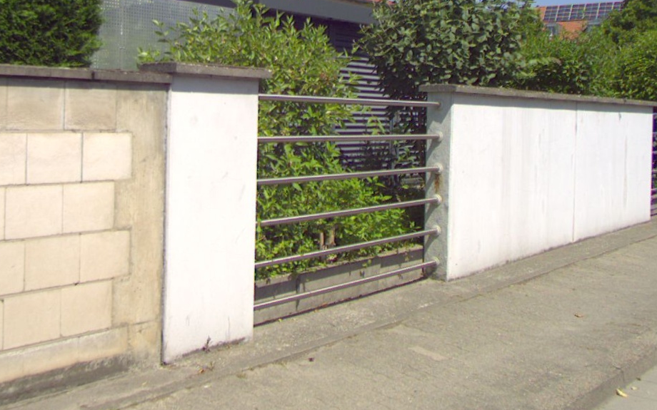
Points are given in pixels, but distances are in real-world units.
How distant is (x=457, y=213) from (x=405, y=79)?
1.50 meters

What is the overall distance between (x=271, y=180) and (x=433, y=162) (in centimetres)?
165

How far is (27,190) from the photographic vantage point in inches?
124

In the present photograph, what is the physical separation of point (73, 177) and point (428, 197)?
3.43 m

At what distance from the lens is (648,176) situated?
10.3 m

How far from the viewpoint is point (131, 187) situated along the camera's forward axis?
11.9 ft

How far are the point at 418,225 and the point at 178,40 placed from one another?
2.98m

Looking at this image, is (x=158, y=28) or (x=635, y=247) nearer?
(x=158, y=28)

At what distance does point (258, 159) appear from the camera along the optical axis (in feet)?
17.2

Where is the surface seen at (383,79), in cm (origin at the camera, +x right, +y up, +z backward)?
(56, 129, -764)

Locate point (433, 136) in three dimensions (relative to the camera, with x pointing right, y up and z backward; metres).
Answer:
(0.87, 0.58, -6.33)

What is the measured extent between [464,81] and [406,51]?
104cm

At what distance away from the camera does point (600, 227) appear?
896 centimetres

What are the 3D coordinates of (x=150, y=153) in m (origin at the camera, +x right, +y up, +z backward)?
(-0.95, 0.26, -3.69)

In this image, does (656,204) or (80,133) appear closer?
(80,133)

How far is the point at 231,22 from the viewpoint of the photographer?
236 inches

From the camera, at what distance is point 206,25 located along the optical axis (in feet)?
19.2

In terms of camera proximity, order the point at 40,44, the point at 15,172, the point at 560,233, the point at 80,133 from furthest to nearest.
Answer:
the point at 560,233 > the point at 40,44 > the point at 80,133 > the point at 15,172

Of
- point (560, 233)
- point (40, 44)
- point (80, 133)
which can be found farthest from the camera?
point (560, 233)

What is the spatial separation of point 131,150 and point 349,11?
5550 mm

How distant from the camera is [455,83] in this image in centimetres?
712

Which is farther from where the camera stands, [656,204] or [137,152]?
[656,204]

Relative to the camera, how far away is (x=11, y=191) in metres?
3.11
